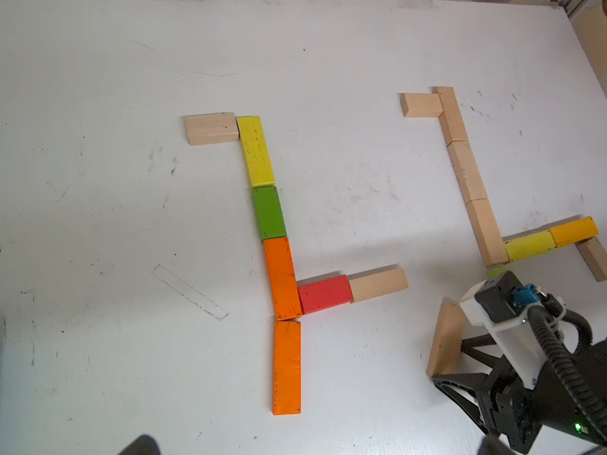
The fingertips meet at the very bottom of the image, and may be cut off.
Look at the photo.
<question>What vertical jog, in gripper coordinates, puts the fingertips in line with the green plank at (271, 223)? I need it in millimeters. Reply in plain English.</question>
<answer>The TCP, moving up or down in gripper coordinates to center on the green plank at (271, 223), needs to go 30 millimeters down.</answer>
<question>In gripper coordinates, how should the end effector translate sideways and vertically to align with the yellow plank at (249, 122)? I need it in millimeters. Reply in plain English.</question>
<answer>The sideways and vertical offset from the gripper's axis to the yellow plank at (249, 122) is 86 millimeters left and 66 millimeters up.</answer>
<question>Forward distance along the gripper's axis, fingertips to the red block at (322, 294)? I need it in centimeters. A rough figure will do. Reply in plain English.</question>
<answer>The forward distance from the fingertips along the gripper's axis to the red block at (322, 294) is 25 centimeters.</answer>
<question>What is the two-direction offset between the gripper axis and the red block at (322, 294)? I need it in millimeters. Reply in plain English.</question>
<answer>The in-plane displacement from the gripper axis to the red block at (322, 294) amounts to 4 millimeters right and 95 millimeters down.</answer>
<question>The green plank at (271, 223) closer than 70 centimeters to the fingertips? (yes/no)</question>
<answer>Yes</answer>
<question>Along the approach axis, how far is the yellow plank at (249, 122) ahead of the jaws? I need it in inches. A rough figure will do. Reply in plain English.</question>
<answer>Measured along the approach axis, the fingertips are short of the yellow plank at (249, 122) by 15 inches.</answer>
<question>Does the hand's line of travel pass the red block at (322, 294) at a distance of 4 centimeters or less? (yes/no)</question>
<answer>No</answer>
